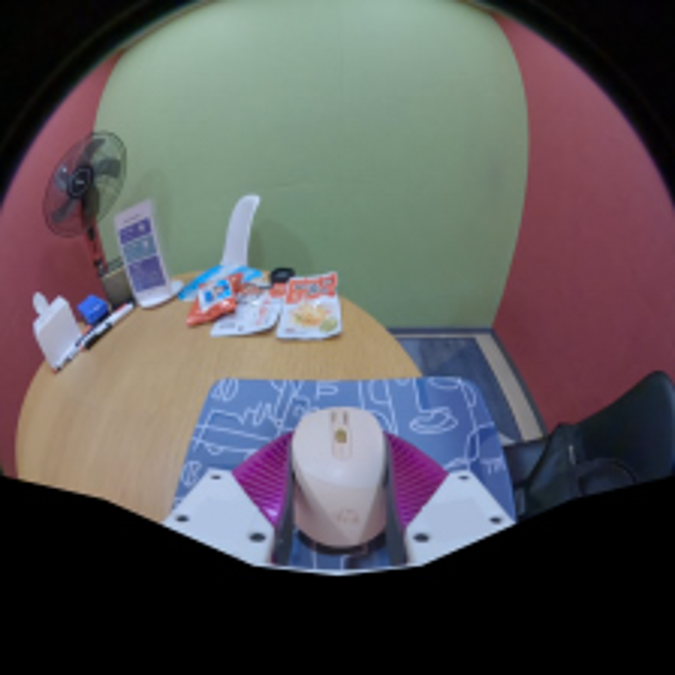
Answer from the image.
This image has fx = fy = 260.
The spot at pixel 420,146 vs the spot at pixel 206,248: is the first one farther from the camera? Reply YES or NO.
NO.
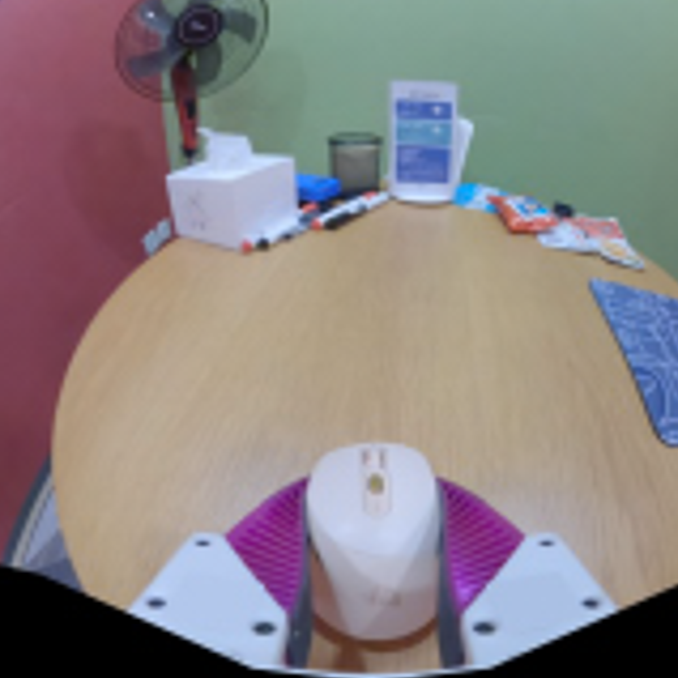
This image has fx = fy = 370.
The spot at pixel 317,134 vs the spot at pixel 385,356: is the first one farther from the camera? Reply YES or NO.
YES.
